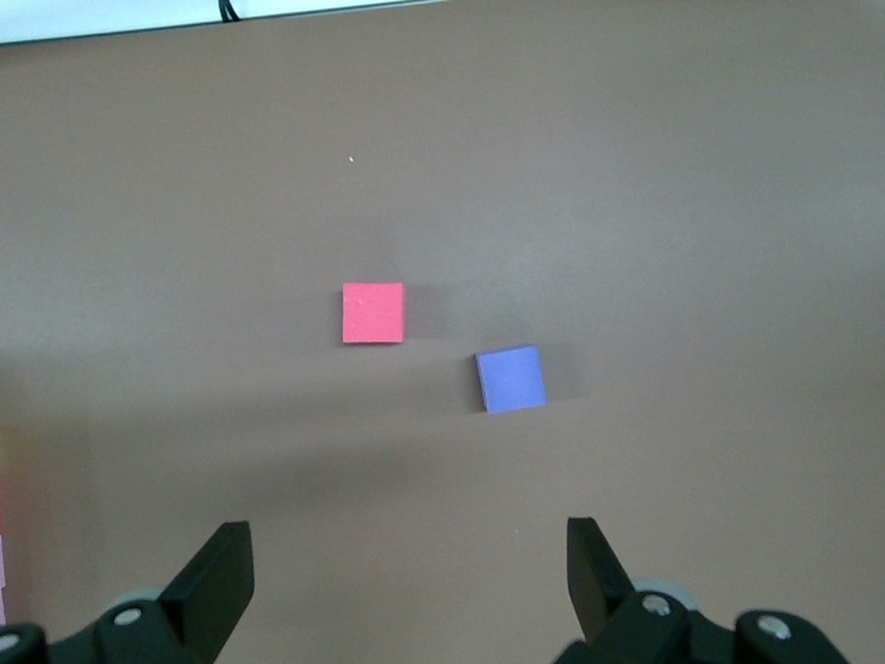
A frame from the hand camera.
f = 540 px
The lateral correction needed for the purple cube at <509, 379> is to the right.
Relative to the jaws, the side-to-side position of the crimson cube at <375, 311> is 56mm left.
The forward offset of the purple cube at <509, 379> from the gripper's fingertips along the gripper's axis is 370mm.
Ignoring sideways offset, the crimson cube at <375, 311> is ahead of the fingertips along the tool axis by 378mm.
